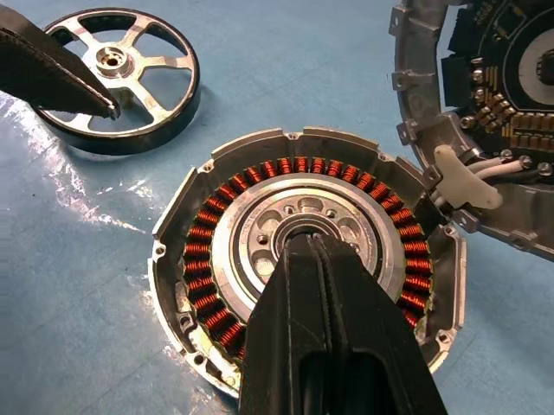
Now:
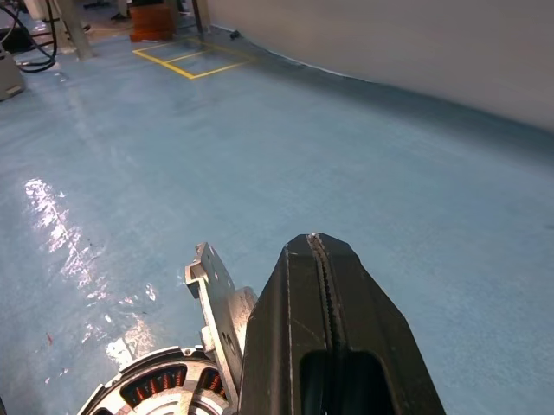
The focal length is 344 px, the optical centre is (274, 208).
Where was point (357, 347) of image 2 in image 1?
on the gripper
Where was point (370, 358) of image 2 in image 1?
on the gripper
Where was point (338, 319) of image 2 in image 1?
on the gripper
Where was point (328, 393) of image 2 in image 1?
on the gripper
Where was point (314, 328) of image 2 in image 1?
on the gripper
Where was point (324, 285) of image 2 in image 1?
on the gripper
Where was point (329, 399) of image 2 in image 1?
on the gripper
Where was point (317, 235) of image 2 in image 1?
on the gripper
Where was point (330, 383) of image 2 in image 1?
on the gripper
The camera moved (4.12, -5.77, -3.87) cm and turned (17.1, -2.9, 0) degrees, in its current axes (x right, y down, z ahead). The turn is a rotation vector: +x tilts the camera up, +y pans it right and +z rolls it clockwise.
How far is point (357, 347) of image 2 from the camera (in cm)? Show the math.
Same point in image 1: it moves with the camera, so can't triangulate
Depth by eye ≈ 5.9 cm
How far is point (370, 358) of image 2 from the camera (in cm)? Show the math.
Same point in image 1: it moves with the camera, so can't triangulate
Depth by eye ≈ 5.8 cm
